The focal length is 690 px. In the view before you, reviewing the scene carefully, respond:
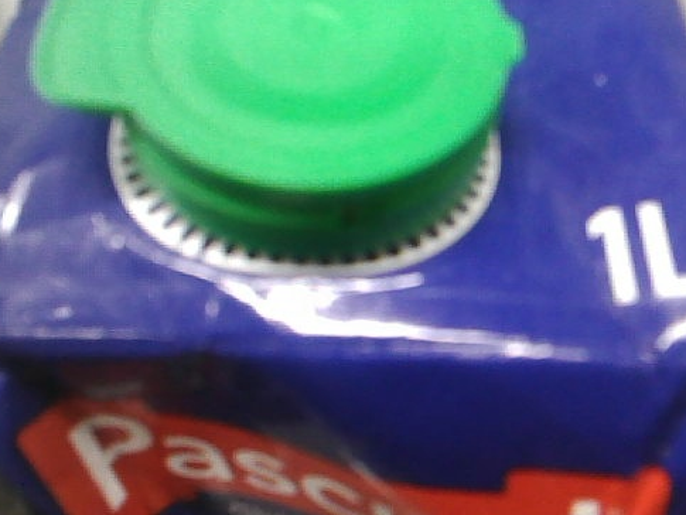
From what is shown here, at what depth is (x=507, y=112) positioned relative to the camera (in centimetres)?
5.9

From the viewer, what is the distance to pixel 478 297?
51 millimetres

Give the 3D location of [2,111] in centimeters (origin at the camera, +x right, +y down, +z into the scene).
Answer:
(-3.1, -1.3, 6.3)

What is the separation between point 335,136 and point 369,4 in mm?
12

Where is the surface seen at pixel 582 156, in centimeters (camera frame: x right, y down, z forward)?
(2.0, -0.8, 5.7)

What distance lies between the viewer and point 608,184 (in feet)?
0.182

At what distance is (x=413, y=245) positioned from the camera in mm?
54

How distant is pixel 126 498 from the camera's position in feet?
0.227

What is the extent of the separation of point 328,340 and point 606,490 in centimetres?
2.6

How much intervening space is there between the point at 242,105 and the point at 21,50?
0.097 feet

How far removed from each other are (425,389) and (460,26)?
28 mm

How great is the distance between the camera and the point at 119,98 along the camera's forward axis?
52 millimetres

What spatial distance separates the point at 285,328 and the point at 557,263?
0.069ft

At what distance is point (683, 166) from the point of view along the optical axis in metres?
0.056

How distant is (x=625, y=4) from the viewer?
0.065 m

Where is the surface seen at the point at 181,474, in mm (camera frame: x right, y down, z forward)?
(-15, 20, 65)

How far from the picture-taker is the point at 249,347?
0.050 m

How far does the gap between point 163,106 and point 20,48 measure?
0.025 meters
